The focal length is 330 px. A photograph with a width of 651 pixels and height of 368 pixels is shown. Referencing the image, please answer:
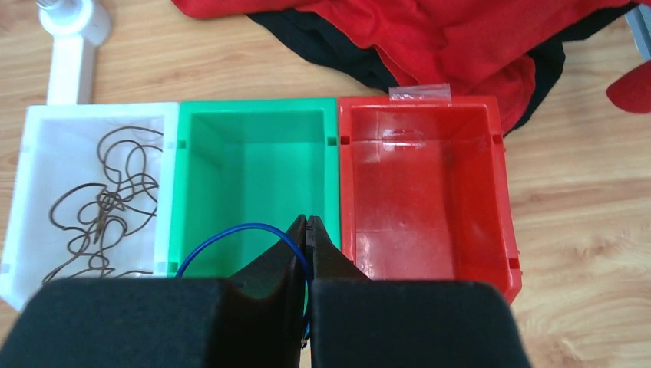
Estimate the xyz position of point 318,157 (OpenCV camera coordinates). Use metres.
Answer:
(-0.004, -0.024, 0.319)

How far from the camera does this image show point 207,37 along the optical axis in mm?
352

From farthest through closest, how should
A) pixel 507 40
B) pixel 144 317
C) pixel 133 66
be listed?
pixel 133 66 > pixel 507 40 > pixel 144 317

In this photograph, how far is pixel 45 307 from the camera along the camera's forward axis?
32 mm

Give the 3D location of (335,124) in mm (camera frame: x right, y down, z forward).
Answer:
(10, -43, 245)

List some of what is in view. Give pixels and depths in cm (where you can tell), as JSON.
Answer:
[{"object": "blue strand", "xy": [231, 230]}, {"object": "green bin", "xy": [252, 110], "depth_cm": 24.9}]

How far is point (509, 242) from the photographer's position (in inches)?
8.88

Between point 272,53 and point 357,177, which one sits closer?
point 357,177

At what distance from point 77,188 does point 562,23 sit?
39.1cm

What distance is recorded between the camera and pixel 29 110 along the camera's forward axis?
254 millimetres

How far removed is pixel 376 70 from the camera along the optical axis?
311mm

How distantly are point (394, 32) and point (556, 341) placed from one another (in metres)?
0.321

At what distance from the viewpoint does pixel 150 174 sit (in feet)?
1.049

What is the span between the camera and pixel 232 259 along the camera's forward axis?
0.303 metres

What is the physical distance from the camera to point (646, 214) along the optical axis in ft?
0.996

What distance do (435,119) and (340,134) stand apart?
0.084 meters

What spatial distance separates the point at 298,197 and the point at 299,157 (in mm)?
39

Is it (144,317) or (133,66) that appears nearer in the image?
(144,317)
